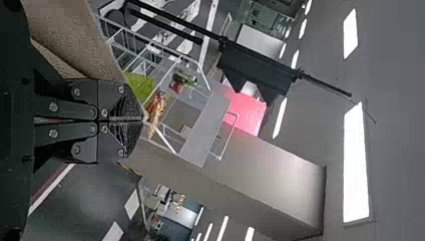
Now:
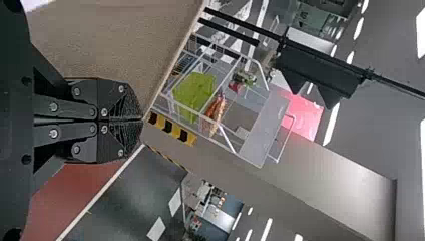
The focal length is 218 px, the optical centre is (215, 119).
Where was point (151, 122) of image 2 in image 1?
hidden
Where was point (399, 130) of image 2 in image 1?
[330, 122]
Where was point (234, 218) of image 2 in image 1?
[196, 213]
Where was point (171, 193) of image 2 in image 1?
[127, 195]
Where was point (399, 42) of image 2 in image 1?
[332, 43]
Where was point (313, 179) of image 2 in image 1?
[255, 172]
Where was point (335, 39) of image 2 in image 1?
[284, 38]
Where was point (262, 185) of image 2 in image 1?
[208, 182]
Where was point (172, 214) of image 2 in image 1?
[130, 217]
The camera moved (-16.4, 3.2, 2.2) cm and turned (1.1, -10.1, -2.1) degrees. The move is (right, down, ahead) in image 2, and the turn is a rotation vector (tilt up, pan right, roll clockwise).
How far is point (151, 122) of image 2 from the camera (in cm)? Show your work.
Match in image 1: hidden, so can't triangulate
Depth ≈ 226.8 cm
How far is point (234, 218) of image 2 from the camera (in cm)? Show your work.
Match in image 1: (196, 213)
Lens distortion: small
With the camera's turn undone = (196, 213) rotated by (-1.1, 10.1, 2.1) degrees = (231, 218)
Disparity in x = 231 - 234 = -3 px, too small to triangulate
Depth ≈ 1244.2 cm
